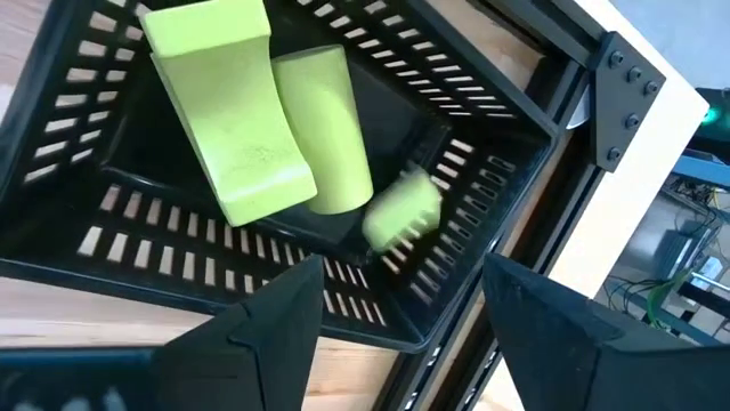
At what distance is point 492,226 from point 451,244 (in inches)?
0.83

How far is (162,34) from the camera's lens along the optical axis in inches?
3.48

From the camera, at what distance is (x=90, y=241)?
105 mm

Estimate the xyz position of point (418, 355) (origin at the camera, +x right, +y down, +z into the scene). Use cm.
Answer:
(3.0, 9.5, 23.6)

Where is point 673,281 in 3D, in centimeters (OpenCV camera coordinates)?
(135.5, 33.5, 164.7)

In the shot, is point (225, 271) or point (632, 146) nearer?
point (225, 271)

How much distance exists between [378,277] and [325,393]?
98 mm

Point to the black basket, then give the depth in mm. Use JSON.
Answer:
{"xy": [479, 171], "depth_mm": 171}

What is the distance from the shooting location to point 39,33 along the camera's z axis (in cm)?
7.5

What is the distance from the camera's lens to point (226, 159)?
0.118 meters

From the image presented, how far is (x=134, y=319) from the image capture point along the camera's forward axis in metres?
0.163

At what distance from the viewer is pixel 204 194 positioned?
5.90 inches

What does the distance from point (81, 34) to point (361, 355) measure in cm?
20.9

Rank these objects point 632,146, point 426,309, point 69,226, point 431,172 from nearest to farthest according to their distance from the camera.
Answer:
point 69,226 → point 426,309 → point 431,172 → point 632,146

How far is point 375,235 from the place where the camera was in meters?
0.183

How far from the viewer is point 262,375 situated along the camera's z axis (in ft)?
0.208

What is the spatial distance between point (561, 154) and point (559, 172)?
12mm

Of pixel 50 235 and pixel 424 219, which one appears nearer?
pixel 50 235
